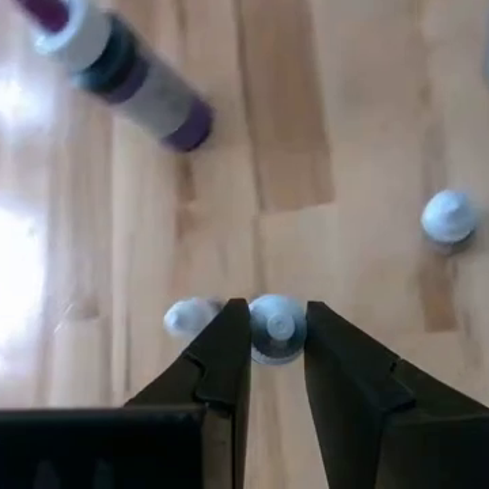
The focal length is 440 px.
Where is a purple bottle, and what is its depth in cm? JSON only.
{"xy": [87, 35], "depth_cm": 16.6}
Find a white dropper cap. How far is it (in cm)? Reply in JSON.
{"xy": [450, 216], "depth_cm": 14.5}
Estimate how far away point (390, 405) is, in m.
0.060
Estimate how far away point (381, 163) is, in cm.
20.4
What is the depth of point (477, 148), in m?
0.188
